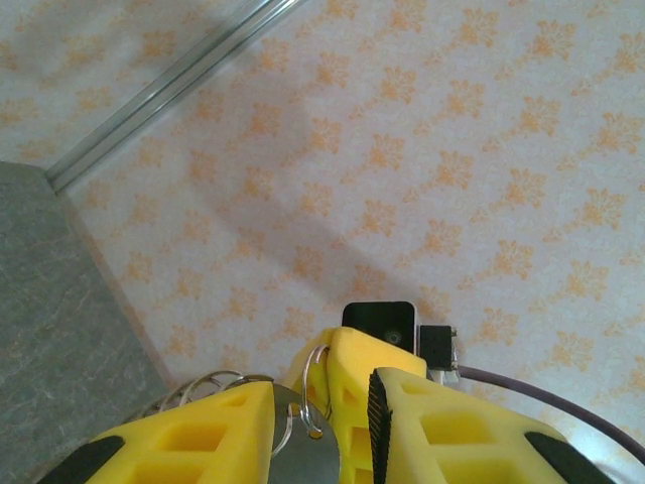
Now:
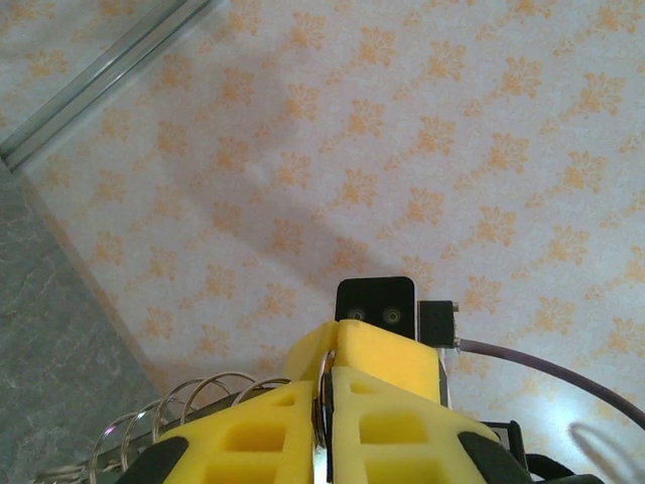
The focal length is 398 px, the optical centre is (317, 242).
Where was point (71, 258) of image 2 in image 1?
[104, 276]
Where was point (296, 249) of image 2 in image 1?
[316, 275]
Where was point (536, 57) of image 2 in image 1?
[554, 97]
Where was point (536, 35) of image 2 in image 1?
[554, 76]
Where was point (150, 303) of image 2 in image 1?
[176, 321]
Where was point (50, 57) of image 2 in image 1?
[98, 94]
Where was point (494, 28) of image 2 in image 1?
[512, 69]
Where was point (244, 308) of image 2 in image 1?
[264, 330]
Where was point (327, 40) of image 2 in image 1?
[350, 78]
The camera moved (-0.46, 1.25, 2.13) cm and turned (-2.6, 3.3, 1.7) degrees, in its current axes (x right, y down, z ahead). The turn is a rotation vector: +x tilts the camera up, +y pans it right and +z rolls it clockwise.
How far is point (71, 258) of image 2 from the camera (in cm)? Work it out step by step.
Match in image 1: (104, 276)
Lens distortion: small
Without the rotation = (104, 276) rotated by (2.6, -3.3, -1.7) degrees = (75, 266)
Shift in y = 266 - 258 = 8 px, too small to triangulate
Estimated depth ≈ 61.5 cm
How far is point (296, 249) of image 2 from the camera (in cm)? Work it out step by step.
Match in image 1: (316, 275)
Lens distortion: small
Without the rotation = (316, 275) rotated by (2.6, -3.3, -1.7) degrees = (294, 257)
Shift in y = 257 - 249 = 8 px, too small to triangulate
Estimated depth ≈ 56.9 cm
